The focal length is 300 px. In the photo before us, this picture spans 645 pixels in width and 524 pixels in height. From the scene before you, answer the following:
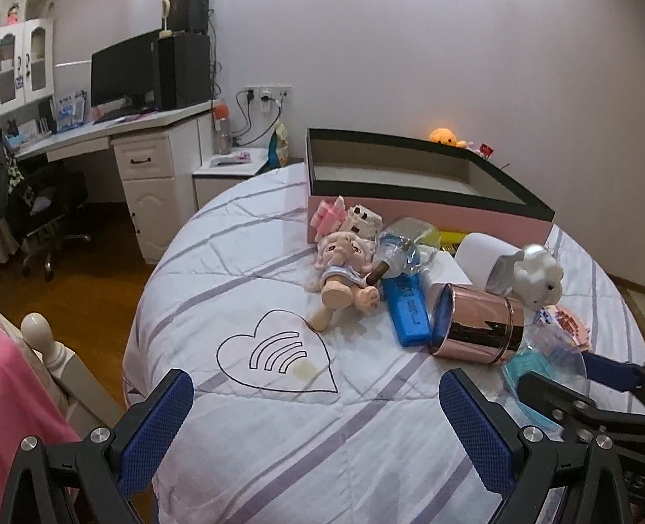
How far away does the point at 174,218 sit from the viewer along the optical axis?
1.170 m

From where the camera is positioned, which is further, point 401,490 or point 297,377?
point 297,377

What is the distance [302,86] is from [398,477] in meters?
1.523

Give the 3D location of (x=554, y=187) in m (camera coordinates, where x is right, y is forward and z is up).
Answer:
(1.401, 1.358, 0.482)

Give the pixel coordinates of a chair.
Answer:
[45,208]

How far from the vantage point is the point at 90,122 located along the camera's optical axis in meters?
1.328

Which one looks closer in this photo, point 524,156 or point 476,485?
point 476,485

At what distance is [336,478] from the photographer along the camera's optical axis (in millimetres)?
107

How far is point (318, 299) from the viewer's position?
204mm

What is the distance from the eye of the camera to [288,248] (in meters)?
0.252

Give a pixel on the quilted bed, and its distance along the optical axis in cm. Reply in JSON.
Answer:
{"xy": [301, 450], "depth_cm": 11.7}

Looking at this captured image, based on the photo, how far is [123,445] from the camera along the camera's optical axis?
55mm

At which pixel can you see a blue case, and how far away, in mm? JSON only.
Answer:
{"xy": [408, 310], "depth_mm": 187}

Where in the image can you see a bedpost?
(38, 327)

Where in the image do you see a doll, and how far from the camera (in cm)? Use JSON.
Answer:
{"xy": [344, 266], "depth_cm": 19.0}

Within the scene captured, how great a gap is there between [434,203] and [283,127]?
126.4cm

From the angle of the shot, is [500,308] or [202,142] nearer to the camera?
[500,308]

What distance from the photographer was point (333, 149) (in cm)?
43.8

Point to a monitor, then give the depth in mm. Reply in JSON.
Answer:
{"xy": [127, 74], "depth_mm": 1091}

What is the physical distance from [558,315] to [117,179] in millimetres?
2280

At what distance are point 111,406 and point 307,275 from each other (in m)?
0.638

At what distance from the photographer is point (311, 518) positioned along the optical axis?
3.59 inches

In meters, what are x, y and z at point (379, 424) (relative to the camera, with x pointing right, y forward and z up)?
(0.029, 0.131, -0.080)
